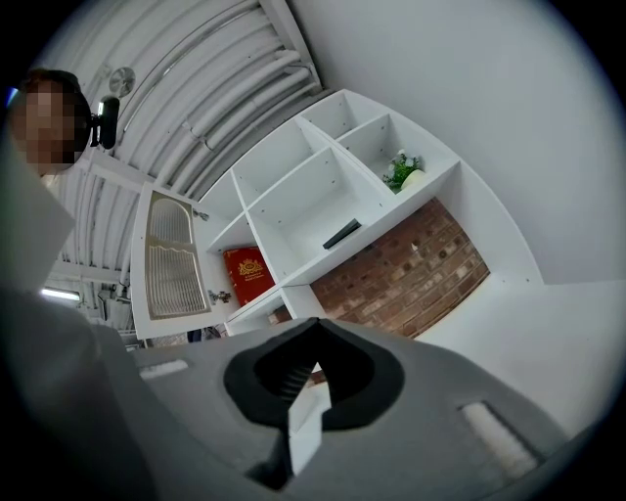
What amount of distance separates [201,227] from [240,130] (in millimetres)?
996

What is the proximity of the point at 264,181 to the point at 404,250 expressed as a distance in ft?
2.825

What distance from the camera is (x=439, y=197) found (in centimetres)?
53.7

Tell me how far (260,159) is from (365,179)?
59.1cm

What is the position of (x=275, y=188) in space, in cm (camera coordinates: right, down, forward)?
(-15.2, -23.4, 54.0)

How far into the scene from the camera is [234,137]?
103.4cm

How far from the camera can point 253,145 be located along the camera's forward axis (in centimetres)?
120.9

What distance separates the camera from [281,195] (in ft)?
1.913

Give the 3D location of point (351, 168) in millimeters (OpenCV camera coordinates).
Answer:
(131, -280, 474)

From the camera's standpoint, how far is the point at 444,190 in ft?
1.584

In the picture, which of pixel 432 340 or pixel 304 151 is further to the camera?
pixel 304 151

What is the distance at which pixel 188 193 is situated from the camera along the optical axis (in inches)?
45.78

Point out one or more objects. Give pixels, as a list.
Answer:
- ribbed ceiling (226, 89)

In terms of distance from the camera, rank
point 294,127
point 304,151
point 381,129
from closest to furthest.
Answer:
point 381,129
point 294,127
point 304,151

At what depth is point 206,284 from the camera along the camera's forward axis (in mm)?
519

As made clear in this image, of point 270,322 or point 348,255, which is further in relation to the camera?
point 270,322

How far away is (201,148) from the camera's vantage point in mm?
928

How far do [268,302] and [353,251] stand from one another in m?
0.380
